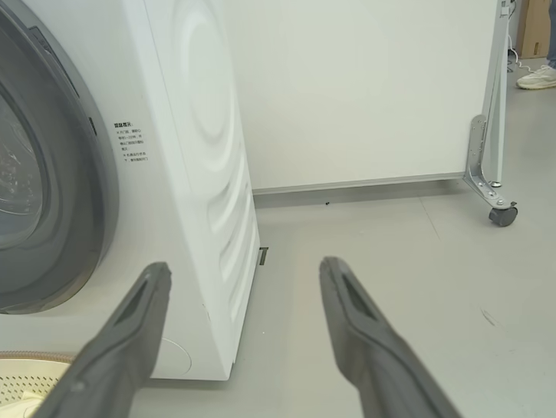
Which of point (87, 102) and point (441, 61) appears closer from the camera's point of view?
point (87, 102)

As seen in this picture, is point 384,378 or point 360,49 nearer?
point 384,378

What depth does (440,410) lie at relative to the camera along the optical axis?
67mm

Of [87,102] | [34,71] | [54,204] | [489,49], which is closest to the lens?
[34,71]

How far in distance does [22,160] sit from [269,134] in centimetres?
71.7

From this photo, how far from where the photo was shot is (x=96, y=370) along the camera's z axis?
7.0cm

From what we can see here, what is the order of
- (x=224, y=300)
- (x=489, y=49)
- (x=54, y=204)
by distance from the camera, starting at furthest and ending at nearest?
(x=489, y=49) > (x=224, y=300) > (x=54, y=204)

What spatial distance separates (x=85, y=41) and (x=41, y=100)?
7.6 cm

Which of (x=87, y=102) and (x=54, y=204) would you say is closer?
(x=87, y=102)

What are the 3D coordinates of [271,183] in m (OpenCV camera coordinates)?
(-0.024, -0.081, 1.214)

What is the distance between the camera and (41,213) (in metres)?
0.495

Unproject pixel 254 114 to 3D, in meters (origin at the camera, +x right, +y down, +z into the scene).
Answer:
(-0.070, -0.268, 1.110)

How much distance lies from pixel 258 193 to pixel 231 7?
511 mm

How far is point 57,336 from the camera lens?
62.2cm

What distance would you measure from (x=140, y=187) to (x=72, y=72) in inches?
5.67

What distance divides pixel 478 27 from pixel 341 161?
459 millimetres

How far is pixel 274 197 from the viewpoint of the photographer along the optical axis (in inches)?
53.01

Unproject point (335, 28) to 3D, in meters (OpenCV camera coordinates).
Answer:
(0.139, -0.447, 1.014)

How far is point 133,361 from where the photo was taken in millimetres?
81

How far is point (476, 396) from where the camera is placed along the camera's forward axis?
619 millimetres

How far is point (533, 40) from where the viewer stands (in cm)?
272.2

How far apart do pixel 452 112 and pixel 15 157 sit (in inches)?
41.52

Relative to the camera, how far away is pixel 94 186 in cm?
42.4
